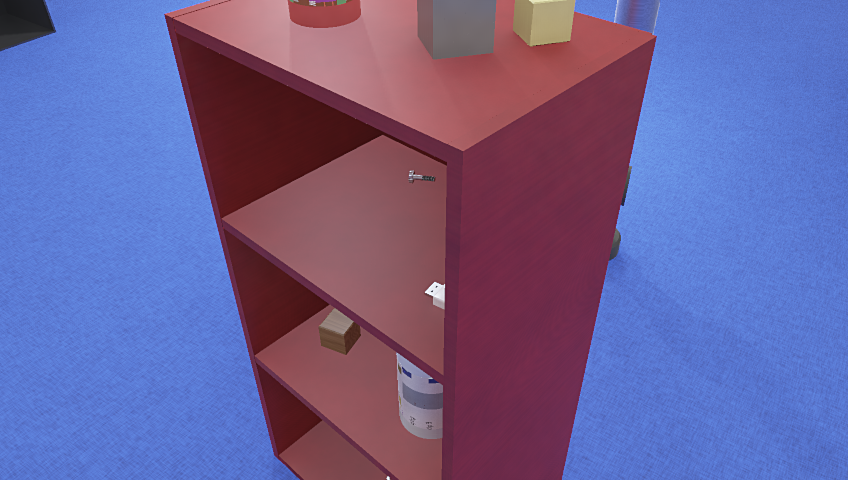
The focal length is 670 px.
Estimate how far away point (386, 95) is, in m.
0.389
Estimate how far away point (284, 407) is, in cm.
79.2
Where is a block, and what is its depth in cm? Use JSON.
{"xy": [338, 332], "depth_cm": 69.5}
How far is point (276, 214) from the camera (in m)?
0.604
